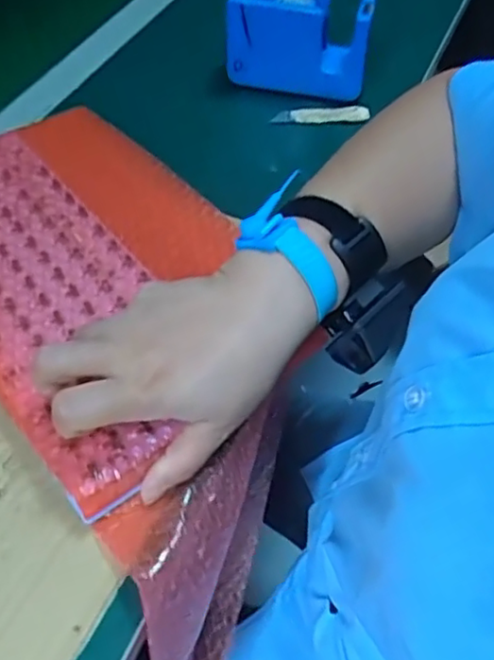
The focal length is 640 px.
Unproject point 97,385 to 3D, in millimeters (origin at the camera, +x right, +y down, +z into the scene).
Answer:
(-77, 29, 336)

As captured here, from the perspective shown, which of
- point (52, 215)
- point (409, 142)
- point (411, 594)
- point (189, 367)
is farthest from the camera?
point (52, 215)

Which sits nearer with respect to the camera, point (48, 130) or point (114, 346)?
point (114, 346)

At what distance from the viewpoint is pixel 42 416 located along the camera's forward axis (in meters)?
0.37

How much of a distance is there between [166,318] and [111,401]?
5.1 centimetres

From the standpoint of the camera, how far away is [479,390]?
25.7 cm

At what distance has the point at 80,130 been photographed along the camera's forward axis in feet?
1.71

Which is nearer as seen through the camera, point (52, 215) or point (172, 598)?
point (172, 598)

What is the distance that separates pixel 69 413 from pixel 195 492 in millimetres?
84

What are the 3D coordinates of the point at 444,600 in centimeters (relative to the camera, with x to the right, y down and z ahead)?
(6.9, 9.5, 21.7)

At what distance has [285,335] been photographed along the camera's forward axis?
13.91 inches

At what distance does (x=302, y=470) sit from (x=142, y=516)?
31.1 centimetres

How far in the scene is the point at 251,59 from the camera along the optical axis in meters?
0.61

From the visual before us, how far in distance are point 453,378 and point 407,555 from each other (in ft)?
0.26

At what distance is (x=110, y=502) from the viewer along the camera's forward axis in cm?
35.3

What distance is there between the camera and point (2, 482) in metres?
0.37

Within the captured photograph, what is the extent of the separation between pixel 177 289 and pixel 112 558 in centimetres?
14.7

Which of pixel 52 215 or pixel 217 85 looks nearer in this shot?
pixel 52 215

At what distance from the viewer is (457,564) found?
216 millimetres

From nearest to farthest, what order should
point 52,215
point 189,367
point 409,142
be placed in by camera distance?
point 189,367 < point 409,142 < point 52,215

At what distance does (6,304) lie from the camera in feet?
1.38

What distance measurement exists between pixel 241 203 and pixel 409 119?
0.20m

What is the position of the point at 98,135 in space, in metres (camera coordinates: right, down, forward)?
(-0.114, -0.150, 0.510)
